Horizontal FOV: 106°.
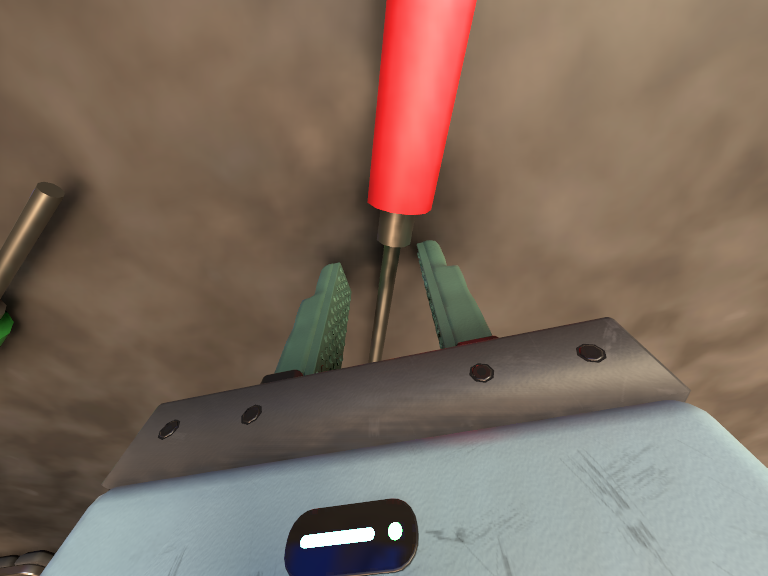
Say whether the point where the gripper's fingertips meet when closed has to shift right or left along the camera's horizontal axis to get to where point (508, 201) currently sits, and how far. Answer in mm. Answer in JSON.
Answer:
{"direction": "right", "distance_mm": 61}

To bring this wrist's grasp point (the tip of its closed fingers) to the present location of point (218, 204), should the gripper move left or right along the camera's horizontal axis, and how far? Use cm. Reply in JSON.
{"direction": "left", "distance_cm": 7.8}

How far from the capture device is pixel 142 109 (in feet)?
0.38

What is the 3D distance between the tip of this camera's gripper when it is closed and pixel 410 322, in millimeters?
44

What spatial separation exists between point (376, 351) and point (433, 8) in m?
0.14

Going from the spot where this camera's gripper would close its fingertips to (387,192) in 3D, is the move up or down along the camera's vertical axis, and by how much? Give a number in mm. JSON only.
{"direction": "up", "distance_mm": 26}

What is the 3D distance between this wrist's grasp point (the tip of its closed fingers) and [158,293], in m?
0.13

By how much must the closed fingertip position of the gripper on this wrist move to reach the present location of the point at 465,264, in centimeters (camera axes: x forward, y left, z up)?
(0.4, -4.5, 0.3)

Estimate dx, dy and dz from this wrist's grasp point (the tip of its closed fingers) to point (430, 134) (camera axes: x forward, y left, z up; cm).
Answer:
(-5.3, -1.7, 4.3)

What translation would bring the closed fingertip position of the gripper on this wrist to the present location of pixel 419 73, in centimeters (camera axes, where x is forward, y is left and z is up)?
(-6.3, -1.2, 5.6)

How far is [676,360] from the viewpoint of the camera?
20.1cm

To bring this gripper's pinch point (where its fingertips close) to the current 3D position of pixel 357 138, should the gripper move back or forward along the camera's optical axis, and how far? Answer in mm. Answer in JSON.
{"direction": "back", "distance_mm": 30}

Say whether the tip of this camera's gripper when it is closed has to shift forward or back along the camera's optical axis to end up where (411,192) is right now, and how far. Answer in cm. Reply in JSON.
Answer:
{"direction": "back", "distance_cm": 4.4}

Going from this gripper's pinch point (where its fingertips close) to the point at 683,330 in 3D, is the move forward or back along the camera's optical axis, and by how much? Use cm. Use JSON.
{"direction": "forward", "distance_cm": 3.4}

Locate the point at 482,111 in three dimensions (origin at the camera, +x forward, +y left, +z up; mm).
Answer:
(118, -40, 72)

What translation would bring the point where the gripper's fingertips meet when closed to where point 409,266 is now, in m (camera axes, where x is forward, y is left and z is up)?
(0.004, -0.015, 0.002)

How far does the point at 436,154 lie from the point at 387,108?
0.02m

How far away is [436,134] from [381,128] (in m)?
0.02

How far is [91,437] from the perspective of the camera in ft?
0.79

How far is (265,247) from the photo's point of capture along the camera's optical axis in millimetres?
149
